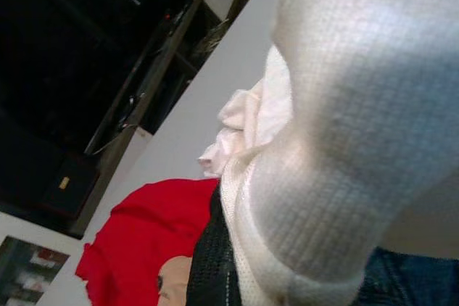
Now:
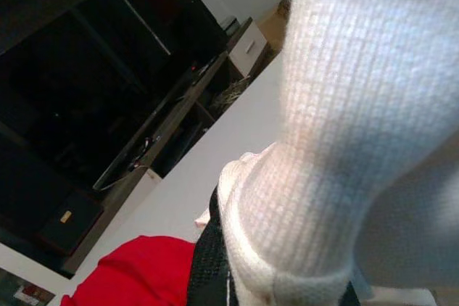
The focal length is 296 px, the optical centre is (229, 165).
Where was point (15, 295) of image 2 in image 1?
[31, 260]
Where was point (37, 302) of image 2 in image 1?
[53, 263]
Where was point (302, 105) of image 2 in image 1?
moved
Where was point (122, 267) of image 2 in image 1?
[134, 213]
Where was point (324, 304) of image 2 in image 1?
on the gripper
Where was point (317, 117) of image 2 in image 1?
moved
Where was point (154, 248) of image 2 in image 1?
[162, 191]
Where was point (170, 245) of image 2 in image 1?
[176, 185]
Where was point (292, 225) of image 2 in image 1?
moved
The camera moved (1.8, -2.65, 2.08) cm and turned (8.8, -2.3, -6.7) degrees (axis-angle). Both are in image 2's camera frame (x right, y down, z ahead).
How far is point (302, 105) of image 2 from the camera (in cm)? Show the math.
In image 1: it moved, so can't triangulate
Depth: about 5.3 cm
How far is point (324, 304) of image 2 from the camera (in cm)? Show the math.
In image 1: it moves with the camera, so can't triangulate
Depth: about 5.8 cm
